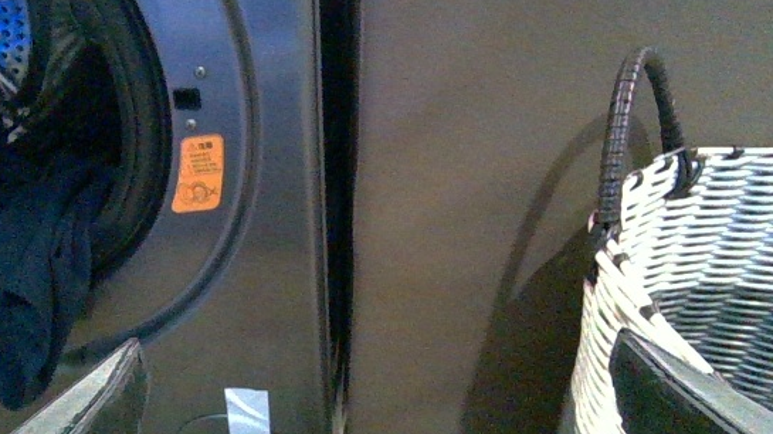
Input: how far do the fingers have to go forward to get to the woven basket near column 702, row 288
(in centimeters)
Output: 22.3 centimeters
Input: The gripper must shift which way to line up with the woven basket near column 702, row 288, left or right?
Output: right
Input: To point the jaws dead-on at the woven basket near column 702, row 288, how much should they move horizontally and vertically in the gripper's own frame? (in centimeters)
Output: right by 24.4 centimeters, down by 15.3 centimeters
